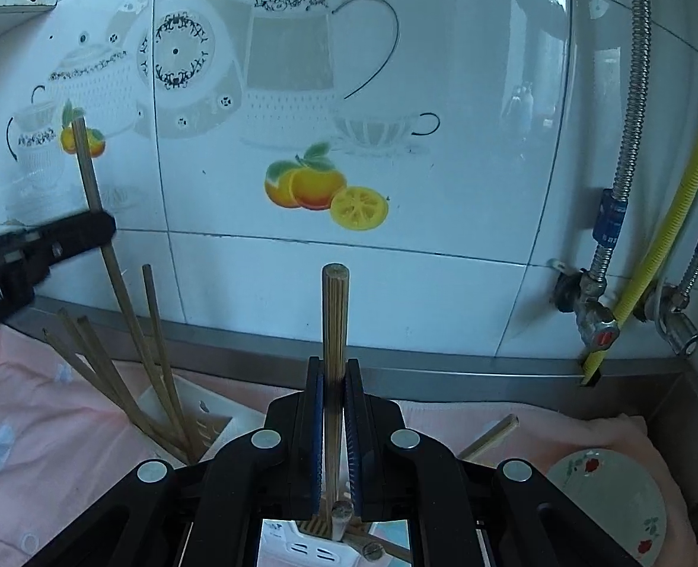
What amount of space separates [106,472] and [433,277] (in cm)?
40.1

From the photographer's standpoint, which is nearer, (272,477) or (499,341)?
(272,477)

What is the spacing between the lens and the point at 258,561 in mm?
254

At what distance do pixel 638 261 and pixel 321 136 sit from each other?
1.062ft

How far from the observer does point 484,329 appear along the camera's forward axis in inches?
13.30

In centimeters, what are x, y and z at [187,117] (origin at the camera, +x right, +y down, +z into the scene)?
(-12.9, -13.4, 25.1)

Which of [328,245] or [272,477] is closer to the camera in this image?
[272,477]

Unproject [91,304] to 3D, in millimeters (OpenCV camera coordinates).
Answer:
(-316, 27, 368)

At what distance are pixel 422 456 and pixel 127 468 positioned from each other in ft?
1.269

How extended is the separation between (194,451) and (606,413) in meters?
0.463

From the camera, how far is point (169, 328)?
360mm

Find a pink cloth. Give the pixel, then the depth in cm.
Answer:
[51,444], 29.9 cm

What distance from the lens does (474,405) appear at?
1.148 ft

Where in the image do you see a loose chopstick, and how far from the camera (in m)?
(490, 435), 0.159 m

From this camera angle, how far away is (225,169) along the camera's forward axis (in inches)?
10.81

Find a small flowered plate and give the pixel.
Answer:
[620,503]

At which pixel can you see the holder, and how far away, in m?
(211, 420), 0.267 m

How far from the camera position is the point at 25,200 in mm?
295

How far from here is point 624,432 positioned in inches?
12.72

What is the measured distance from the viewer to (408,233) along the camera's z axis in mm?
293

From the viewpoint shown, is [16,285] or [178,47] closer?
[16,285]
